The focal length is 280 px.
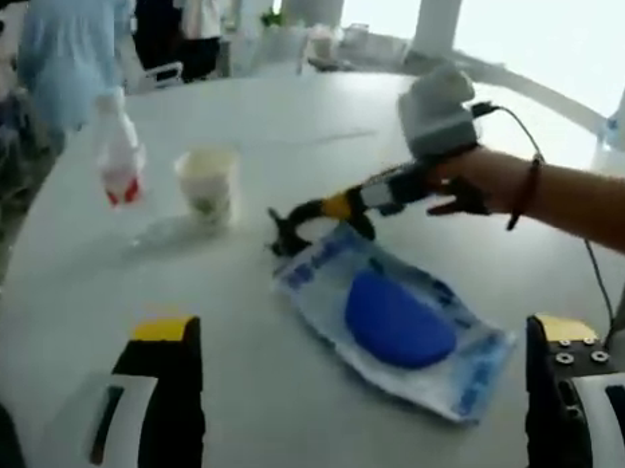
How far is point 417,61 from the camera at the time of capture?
212.1 cm

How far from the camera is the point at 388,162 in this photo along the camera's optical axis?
0.463 metres

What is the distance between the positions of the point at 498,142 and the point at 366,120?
1.188 ft

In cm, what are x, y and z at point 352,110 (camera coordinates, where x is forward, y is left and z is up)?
(66.7, -9.4, 31.1)

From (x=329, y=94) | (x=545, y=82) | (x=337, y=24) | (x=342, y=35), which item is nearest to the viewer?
(x=329, y=94)

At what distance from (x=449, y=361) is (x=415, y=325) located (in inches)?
1.78

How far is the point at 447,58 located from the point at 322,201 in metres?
2.782

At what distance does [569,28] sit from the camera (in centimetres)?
100.7

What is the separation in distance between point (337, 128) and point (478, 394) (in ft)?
1.764

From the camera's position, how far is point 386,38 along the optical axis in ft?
7.016

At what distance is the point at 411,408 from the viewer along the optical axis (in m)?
0.181

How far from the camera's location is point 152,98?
0.738 m

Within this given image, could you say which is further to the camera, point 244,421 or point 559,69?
point 559,69

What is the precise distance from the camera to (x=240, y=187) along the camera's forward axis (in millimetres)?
391

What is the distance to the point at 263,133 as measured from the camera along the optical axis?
0.530 meters

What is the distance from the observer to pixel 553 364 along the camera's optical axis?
0.185 ft

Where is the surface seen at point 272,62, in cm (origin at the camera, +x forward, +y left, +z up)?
(190.0, 35.6, 129.9)

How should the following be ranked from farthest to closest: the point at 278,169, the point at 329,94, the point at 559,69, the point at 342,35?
the point at 342,35
the point at 559,69
the point at 329,94
the point at 278,169

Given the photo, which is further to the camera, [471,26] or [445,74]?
[471,26]

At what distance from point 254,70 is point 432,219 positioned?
205.0cm

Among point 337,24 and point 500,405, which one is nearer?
point 500,405

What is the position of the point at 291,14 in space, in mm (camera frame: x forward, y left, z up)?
(4416, 618, 4288)

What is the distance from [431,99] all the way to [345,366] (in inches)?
9.15
